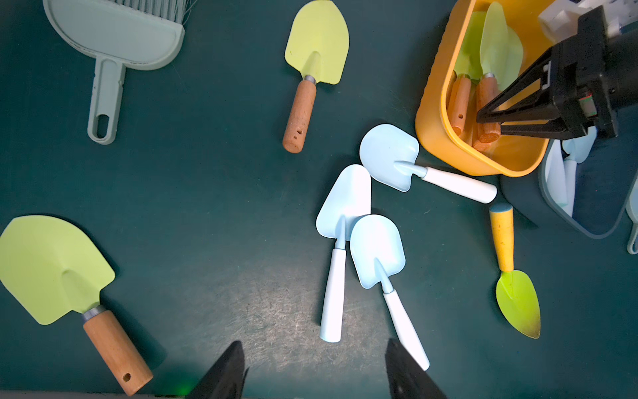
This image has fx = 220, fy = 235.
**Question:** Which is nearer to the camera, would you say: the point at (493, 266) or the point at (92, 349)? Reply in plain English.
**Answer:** The point at (92, 349), I think.

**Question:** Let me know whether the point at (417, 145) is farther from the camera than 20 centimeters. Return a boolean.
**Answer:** true

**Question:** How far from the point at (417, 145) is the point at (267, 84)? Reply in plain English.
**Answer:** Around 20.2 centimeters.

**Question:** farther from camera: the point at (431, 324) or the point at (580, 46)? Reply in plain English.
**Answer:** The more distant is the point at (431, 324).

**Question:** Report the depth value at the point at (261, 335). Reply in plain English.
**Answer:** The depth is 26.9 centimeters.

